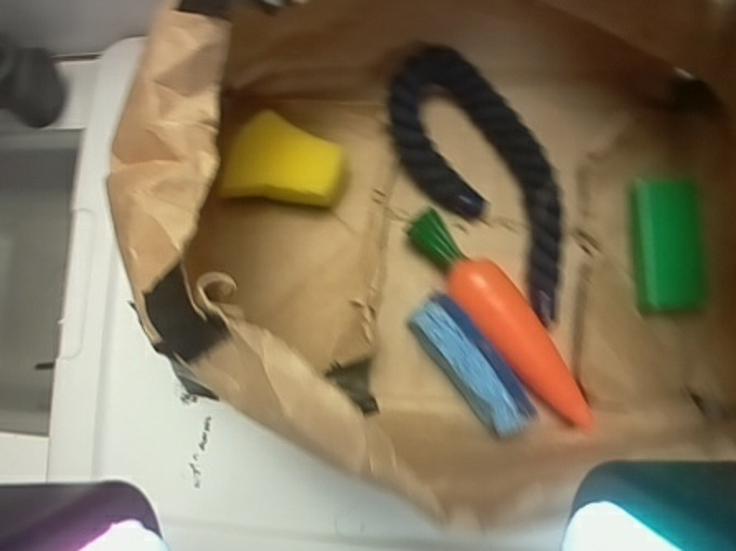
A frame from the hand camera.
Query: What is the depth value of the dark faucet at pixel (14, 83)? I need it in mm.
Result: 298 millimeters
Query: What is the depth value of point (215, 238)? I need it in mm.
Result: 288 millimeters
Query: What is the depth value of point (256, 550)? I need it in mm.
Result: 255 millimeters
Query: What is the depth value of point (363, 294)? I need it in mm.
Result: 275 millimeters
